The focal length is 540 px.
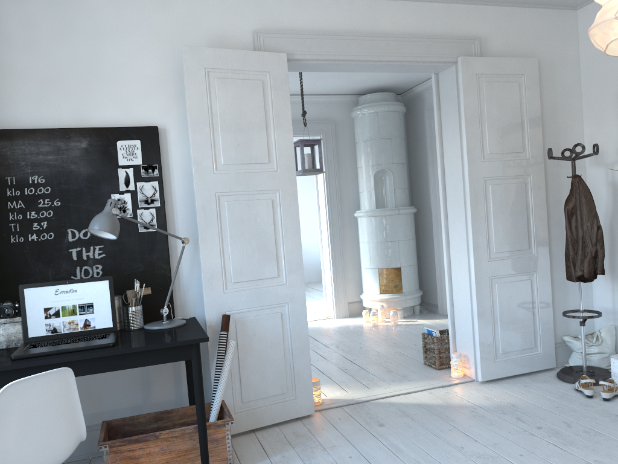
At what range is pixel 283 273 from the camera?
3.40 metres

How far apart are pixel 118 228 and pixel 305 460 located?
1.57 meters

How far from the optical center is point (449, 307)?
4.19m

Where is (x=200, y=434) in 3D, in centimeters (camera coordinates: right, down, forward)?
(-53, 94, 262)

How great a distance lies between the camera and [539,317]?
13.2ft

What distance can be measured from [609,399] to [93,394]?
317 cm

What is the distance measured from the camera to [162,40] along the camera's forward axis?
324 centimetres

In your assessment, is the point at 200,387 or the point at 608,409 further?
the point at 608,409

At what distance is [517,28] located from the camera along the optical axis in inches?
158

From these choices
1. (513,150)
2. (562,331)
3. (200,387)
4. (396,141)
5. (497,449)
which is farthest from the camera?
(396,141)

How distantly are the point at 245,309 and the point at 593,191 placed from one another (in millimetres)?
2874

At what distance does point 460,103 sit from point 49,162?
272 cm

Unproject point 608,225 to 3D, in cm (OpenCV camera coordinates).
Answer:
(228, -12, 407)

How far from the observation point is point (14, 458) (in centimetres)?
187

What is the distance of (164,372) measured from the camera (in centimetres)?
328

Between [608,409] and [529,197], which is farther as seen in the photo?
[529,197]

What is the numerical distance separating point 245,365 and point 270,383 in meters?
0.21

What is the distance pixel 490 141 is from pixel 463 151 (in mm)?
203

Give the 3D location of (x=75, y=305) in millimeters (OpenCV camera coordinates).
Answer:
(-1207, 328, 2761)

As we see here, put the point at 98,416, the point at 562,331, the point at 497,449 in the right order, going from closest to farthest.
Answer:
the point at 497,449, the point at 98,416, the point at 562,331

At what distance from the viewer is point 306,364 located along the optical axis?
3.47 meters

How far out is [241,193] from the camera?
10.7 ft

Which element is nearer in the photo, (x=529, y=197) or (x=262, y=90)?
(x=262, y=90)
